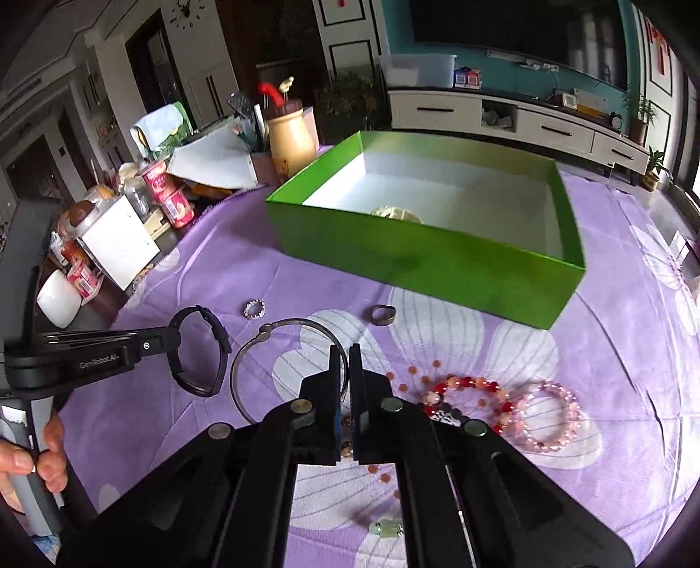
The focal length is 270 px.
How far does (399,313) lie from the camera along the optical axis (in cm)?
22.1

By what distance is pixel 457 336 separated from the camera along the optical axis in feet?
0.64

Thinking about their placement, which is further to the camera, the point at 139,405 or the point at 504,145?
the point at 504,145

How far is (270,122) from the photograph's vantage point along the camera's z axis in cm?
32.9

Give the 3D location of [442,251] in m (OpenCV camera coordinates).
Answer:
(0.069, -0.023, 0.182)

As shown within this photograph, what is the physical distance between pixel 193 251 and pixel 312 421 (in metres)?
0.35

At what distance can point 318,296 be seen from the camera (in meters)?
0.25

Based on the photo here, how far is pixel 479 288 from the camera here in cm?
18.9

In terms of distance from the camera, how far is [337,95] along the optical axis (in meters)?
1.57

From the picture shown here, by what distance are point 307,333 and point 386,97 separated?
1855mm

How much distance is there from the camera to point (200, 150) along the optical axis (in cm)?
41.3

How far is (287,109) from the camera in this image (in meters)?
0.32

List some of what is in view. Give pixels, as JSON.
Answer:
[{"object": "silver bangle", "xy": [280, 325]}, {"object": "purple cloth", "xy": [613, 314]}]

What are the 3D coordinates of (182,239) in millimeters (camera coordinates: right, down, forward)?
(-273, -75, 387)

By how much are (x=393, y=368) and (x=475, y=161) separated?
28.0 centimetres

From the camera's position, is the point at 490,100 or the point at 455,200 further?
the point at 490,100

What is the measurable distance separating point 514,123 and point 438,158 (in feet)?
5.27

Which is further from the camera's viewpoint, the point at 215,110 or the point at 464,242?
the point at 215,110
